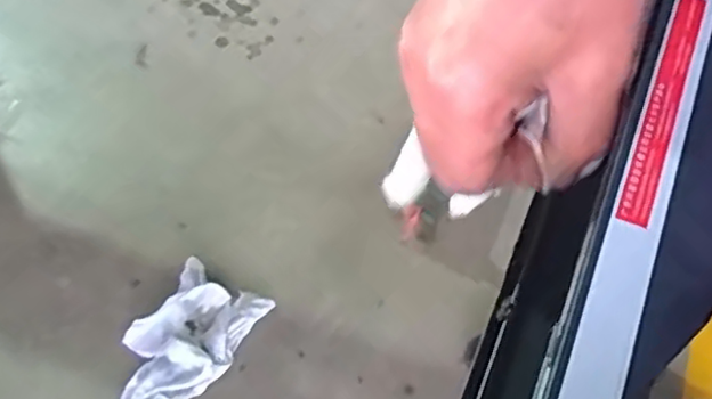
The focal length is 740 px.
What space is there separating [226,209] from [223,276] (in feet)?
0.435

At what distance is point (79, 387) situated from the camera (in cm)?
111.0

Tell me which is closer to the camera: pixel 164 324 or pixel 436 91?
pixel 436 91

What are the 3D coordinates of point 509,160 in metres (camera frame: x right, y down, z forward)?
(0.056, -0.014, 0.269)

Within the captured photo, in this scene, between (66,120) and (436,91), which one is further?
(66,120)

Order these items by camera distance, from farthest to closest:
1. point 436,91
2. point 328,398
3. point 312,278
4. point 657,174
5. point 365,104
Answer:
point 365,104, point 312,278, point 328,398, point 436,91, point 657,174

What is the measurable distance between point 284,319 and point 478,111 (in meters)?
0.926

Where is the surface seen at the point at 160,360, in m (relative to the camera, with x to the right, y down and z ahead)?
(-0.283, 0.234, 1.088)

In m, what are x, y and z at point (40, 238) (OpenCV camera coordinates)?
(-0.517, 0.065, 1.246)

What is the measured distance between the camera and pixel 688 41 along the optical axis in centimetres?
25.5

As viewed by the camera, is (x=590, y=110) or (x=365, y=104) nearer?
(x=590, y=110)

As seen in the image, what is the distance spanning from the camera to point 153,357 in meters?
1.096

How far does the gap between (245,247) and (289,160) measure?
18.9 centimetres

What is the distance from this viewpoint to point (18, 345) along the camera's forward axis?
1.181m

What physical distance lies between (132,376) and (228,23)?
0.738 m

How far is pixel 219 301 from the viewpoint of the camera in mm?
1127

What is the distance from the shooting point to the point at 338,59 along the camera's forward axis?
1.409 m

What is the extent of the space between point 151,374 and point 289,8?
0.776 meters

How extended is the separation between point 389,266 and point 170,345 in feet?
1.166

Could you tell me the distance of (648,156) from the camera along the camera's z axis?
0.750 ft

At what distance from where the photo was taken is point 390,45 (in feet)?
4.623

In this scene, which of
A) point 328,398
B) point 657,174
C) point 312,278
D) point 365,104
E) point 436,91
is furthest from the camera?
point 365,104

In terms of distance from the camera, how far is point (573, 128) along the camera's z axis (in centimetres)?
26.2
